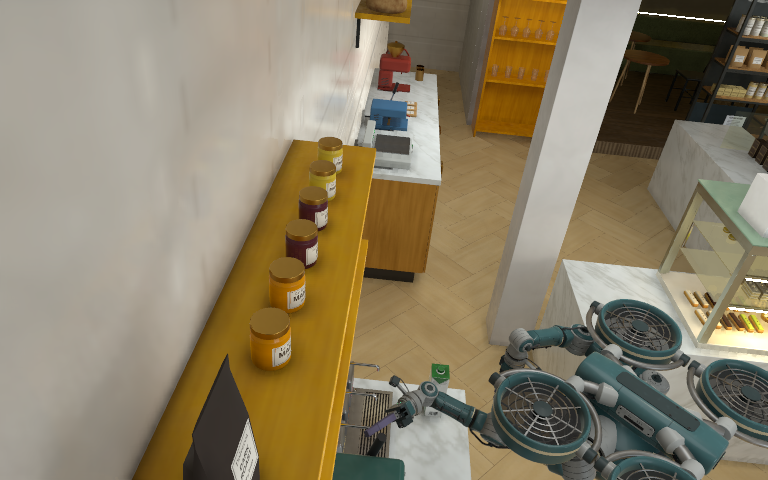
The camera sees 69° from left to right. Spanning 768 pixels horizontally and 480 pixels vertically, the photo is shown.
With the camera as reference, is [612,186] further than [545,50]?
No

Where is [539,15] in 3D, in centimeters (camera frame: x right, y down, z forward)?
(171.5, -247.6, 619.5)

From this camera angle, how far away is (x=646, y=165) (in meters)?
6.45

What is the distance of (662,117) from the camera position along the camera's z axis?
7.39m

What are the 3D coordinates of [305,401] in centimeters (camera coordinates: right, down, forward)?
(-12.0, 24.6, 85.6)

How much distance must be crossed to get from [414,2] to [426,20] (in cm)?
30.9

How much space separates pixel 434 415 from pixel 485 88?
5.25m

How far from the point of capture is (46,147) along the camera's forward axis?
48.0 centimetres

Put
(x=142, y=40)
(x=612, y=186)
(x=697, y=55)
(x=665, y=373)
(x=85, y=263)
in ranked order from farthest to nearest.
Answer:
(x=697, y=55)
(x=612, y=186)
(x=665, y=373)
(x=142, y=40)
(x=85, y=263)

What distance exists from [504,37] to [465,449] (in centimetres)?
503.8

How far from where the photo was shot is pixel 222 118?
3.120ft

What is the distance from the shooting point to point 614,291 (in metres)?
3.14

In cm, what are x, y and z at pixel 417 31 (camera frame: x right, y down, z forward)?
(50.2, -312.3, 841.3)

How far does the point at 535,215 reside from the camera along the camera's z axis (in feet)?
10.59

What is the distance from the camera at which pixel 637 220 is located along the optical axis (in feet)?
17.68

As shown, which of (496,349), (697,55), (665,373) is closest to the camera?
(665,373)

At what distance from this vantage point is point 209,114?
88.4cm

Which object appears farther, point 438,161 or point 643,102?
point 643,102

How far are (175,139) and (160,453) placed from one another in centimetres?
42.6

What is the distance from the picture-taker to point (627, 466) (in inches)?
50.55

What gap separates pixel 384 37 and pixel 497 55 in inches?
63.06

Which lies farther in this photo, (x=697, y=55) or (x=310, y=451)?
(x=697, y=55)

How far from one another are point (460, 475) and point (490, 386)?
158.4 cm
